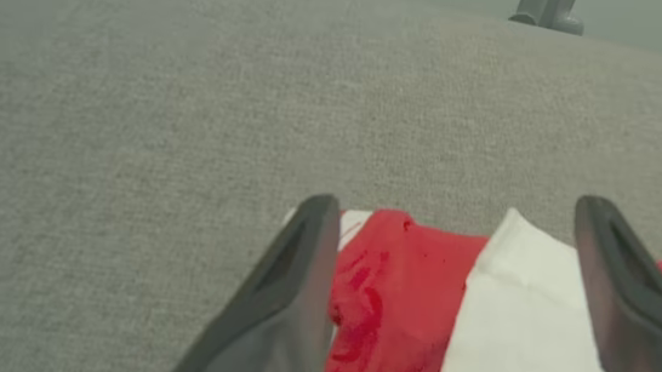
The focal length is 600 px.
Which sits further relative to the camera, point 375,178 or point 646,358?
point 375,178

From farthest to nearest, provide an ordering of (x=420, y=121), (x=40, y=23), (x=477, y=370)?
(x=40, y=23) → (x=420, y=121) → (x=477, y=370)

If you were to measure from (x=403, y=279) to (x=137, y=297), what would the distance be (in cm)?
7.3

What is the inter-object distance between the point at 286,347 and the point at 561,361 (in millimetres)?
89

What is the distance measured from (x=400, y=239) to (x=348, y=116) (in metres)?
0.09

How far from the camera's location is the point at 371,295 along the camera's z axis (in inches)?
5.89

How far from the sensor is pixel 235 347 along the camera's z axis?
0.08 meters

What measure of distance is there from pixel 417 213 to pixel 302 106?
70 millimetres

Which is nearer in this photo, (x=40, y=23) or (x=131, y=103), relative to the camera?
(x=131, y=103)

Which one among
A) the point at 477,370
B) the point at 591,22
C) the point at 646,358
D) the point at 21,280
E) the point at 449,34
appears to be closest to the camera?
the point at 646,358

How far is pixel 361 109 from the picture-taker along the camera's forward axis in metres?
0.25

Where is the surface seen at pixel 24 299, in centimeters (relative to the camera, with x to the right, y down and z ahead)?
(-7.9, 3.0, 17.0)

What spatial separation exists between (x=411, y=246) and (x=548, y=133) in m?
0.12

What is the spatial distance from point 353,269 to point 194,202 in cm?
6.8

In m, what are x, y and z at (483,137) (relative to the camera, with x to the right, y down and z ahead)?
(0.064, -0.020, 0.239)

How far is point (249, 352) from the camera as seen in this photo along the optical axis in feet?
0.25

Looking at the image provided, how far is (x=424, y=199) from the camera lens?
21.0 cm

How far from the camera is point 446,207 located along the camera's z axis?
20.7cm

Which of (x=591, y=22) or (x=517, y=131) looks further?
(x=591, y=22)

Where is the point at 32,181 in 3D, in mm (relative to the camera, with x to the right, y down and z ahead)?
(-91, -2, 200)

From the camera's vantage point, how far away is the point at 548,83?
286 mm

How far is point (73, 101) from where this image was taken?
0.23m

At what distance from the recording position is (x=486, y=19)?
34.7 cm
